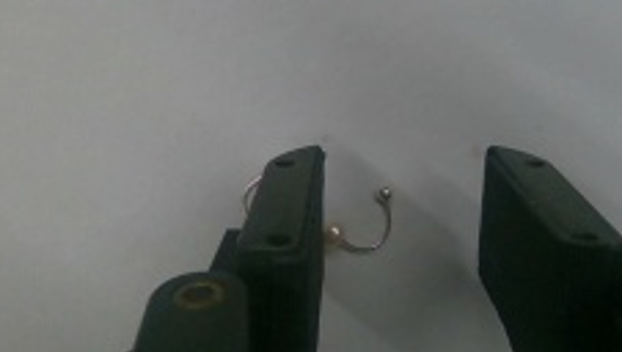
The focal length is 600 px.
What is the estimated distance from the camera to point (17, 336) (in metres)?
0.11

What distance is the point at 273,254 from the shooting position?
69 mm

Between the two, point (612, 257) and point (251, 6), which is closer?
point (612, 257)

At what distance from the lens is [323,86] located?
0.383 feet

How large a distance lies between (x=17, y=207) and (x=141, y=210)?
0.074ft

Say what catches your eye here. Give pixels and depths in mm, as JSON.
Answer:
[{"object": "pearl bead", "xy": [337, 235], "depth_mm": 115}]

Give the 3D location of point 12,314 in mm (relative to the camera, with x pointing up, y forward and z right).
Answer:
(-25, 111, -54)

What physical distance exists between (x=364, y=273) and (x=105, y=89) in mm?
61

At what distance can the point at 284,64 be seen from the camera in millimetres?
117

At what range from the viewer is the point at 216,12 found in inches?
4.61

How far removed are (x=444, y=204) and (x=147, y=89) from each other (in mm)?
62

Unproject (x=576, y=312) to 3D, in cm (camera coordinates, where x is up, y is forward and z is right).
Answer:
(-1.6, 7.1, 3.2)

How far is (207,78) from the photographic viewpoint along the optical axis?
0.381ft

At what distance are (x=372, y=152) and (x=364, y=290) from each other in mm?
26

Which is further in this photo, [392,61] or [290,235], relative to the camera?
[392,61]

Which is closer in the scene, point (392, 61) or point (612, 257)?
point (612, 257)

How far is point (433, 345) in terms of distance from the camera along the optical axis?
114mm

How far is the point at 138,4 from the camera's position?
0.12 m
